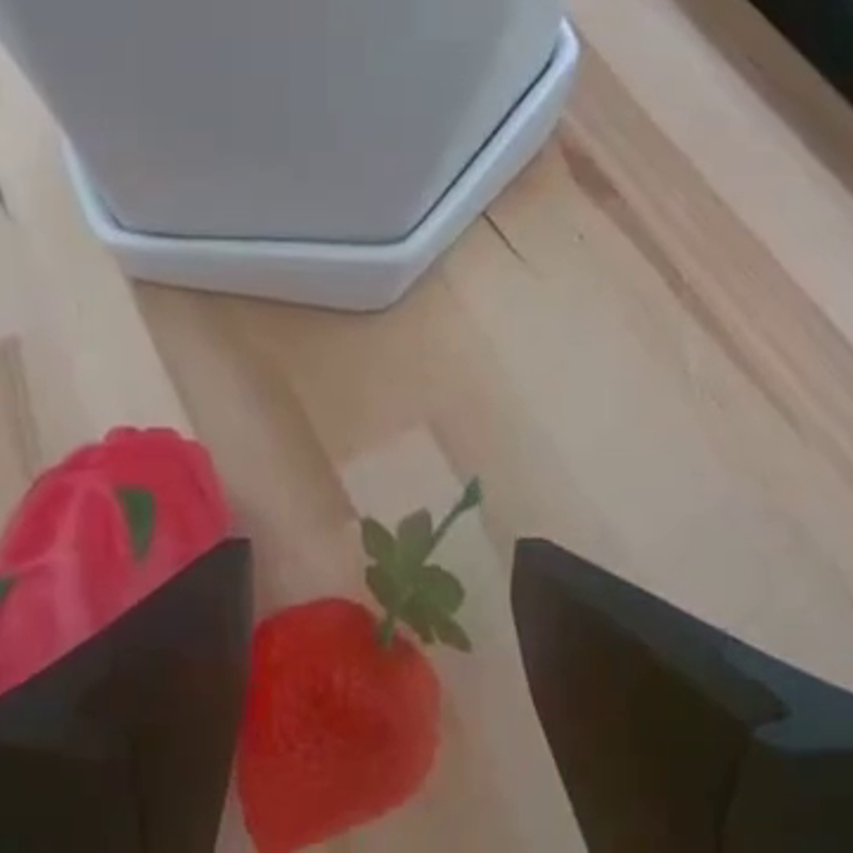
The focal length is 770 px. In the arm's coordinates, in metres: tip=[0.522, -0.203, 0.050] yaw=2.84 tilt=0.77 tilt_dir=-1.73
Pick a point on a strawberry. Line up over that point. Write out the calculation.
Strawberry: pixel (332, 714)
Where the gripper would land: (403, 592)
Offset right in the picture: about -0.013 m
Offset up in the picture: about -0.019 m
Picture right, in the arm's axes = (cos(yaw), sin(yaw)) = (cos(2.84), sin(2.84)) = (-0.955, 0.297)
Picture up, in the arm's axes = (-sin(yaw), cos(yaw)) = (-0.297, -0.955)
Move = offset right * picture right + offset up * picture up = -0.013 * (-0.955, 0.297) + (-0.019) * (-0.297, -0.955) = (0.018, 0.014) m
New position = tip + move = (0.522, -0.203) + (0.018, 0.014) = (0.540, -0.189) m
Distance to move = sqrt(0.018^2 + 0.014^2) = 0.023 m
Lined up to begin with (within 0.02 m)? 0.023 >= 0.02, so no
